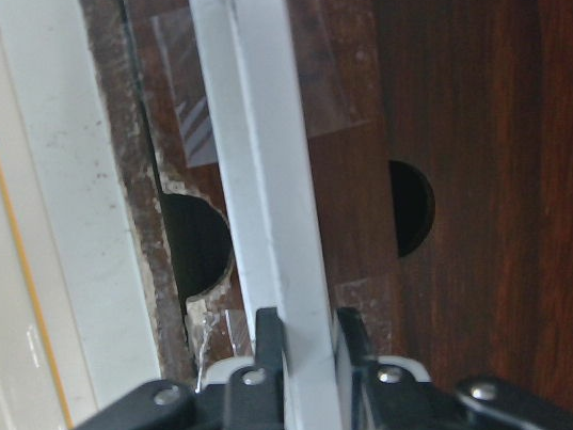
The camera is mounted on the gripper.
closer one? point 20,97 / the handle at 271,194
When point 20,97 and the handle at 271,194 are compared by distance to the camera, the closer is the handle at 271,194.
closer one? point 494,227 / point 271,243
When point 494,227 and point 271,243 are compared by distance to the camera, the closer is point 271,243.
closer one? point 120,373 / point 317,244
When point 120,373 and point 317,244 are compared by distance to the camera, the closer is point 317,244.
